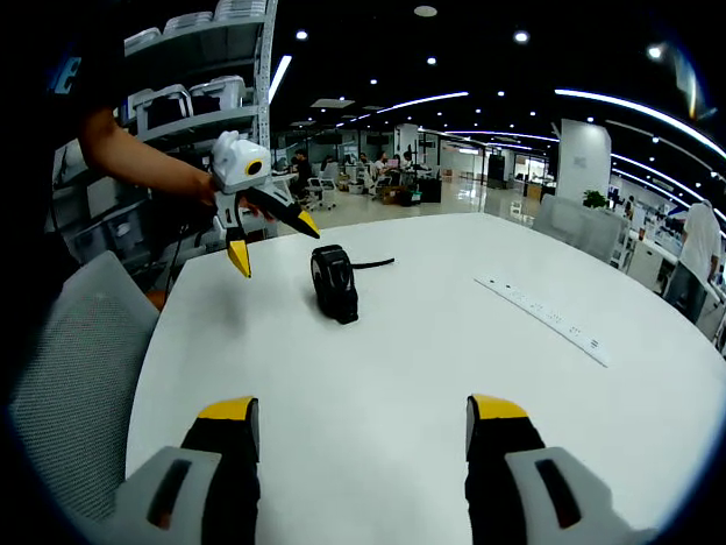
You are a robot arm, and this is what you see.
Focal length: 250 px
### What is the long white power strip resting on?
The white table

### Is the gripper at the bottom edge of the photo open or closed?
The gripper is open, with its two fingers wide apart.

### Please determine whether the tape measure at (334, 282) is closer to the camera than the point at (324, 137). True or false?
true

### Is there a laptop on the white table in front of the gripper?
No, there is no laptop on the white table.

